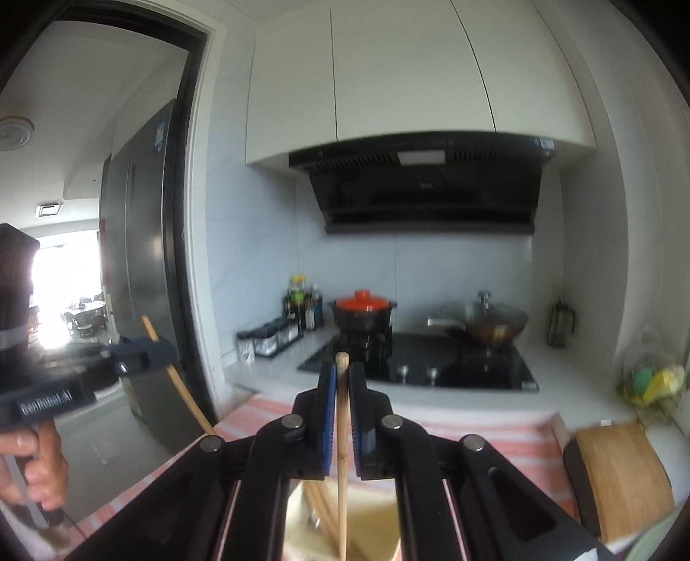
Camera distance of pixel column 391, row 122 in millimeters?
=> 662 mm
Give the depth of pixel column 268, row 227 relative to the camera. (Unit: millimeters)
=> 1059 mm
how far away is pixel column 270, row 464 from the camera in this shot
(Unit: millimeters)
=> 62 mm
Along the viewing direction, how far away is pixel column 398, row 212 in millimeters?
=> 978 mm
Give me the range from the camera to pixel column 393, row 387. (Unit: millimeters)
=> 700 mm
